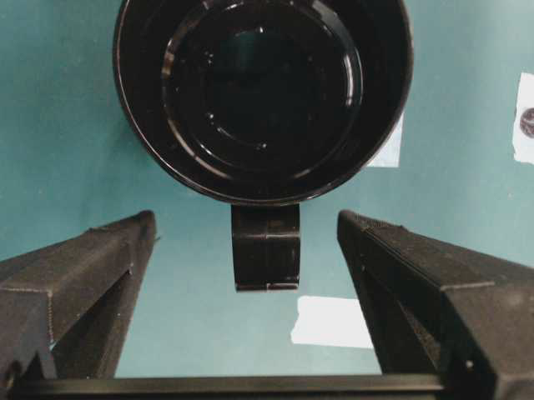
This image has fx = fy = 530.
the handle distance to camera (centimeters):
13
